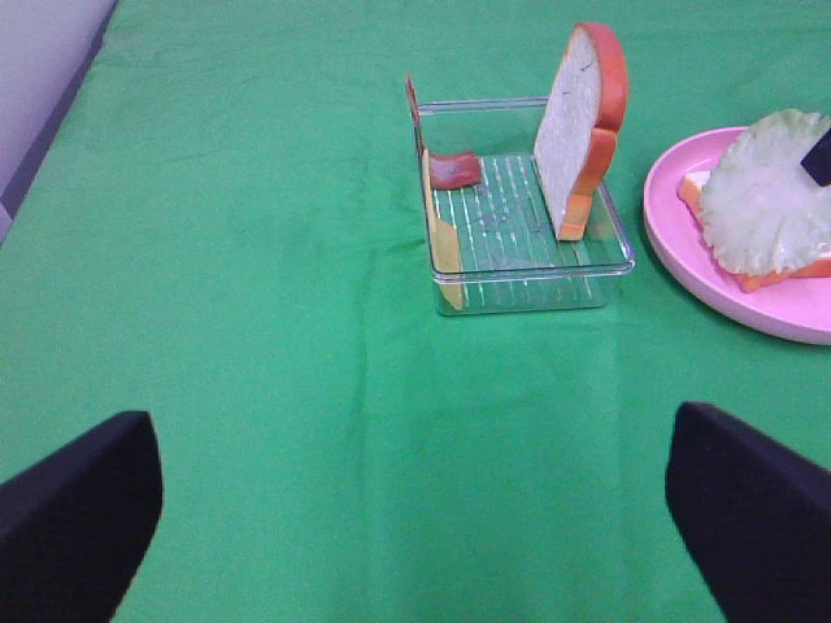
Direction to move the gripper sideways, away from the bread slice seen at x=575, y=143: left.
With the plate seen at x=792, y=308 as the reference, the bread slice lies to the left in the picture.
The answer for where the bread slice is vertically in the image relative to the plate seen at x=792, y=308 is up.
